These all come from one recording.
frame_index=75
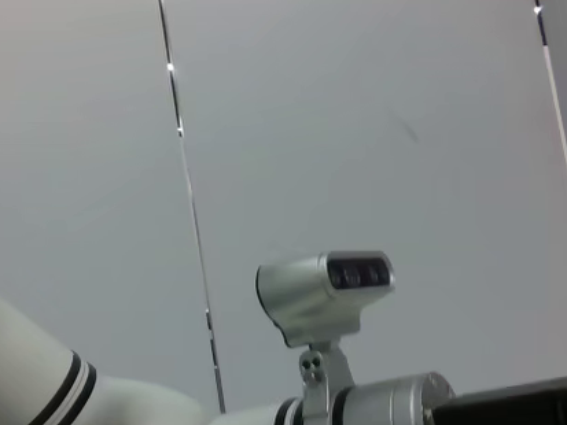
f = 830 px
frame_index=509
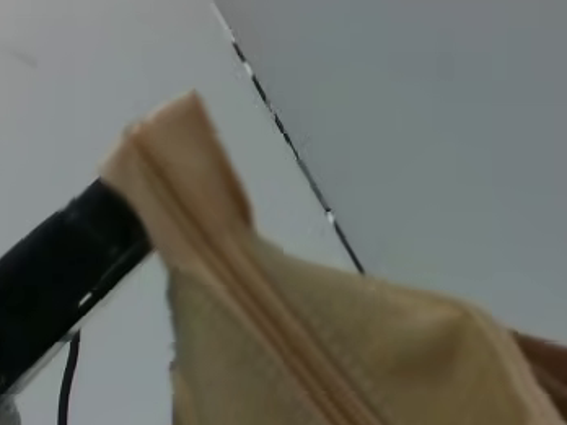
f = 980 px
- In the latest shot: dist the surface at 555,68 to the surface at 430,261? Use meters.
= 0.239
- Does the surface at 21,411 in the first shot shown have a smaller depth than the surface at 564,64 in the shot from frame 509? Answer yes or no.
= yes
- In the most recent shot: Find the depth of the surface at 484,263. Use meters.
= 0.693
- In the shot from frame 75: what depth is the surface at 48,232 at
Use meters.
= 0.795
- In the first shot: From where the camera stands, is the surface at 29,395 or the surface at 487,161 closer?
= surface at 29,395
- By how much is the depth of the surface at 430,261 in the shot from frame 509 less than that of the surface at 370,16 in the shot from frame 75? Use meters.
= 0.121
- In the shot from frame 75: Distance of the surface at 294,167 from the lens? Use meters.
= 0.842
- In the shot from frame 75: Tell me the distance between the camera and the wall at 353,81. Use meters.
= 0.862
